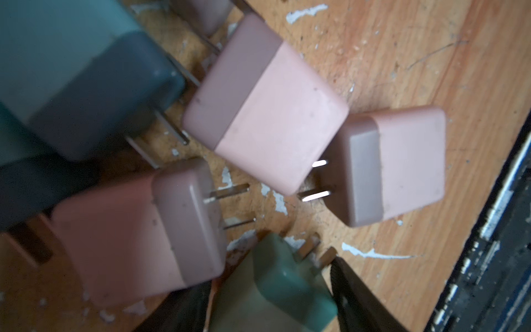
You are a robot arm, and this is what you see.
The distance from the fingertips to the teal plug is 1 inch.
